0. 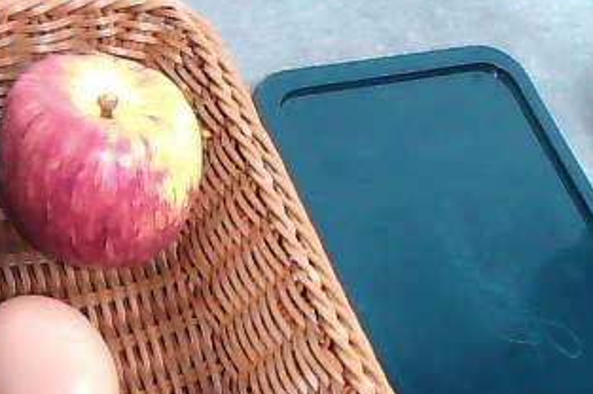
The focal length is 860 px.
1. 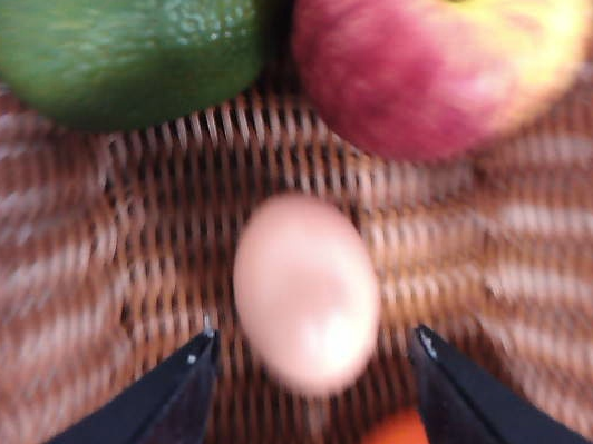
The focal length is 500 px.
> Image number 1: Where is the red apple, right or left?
right
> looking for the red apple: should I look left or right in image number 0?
left
